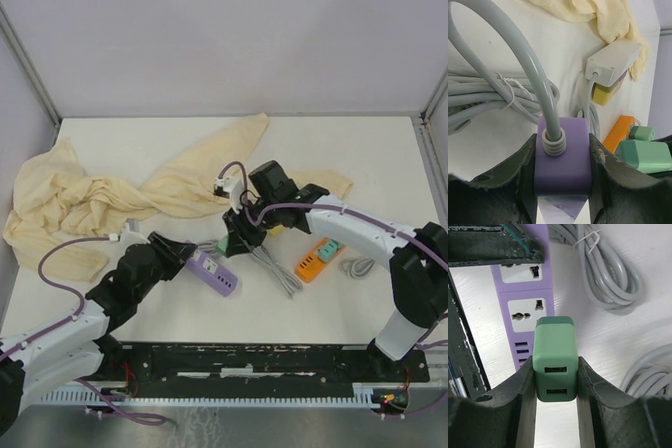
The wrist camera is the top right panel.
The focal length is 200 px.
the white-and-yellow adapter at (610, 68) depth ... 11.9 in
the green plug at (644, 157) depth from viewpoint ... 6.8 in
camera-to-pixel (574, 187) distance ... 4.2 in
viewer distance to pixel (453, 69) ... 6.4 in
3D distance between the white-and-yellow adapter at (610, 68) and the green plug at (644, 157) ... 6.5 in
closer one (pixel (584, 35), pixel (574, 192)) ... Pixel (574, 192)
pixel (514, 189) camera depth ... 2.7 in
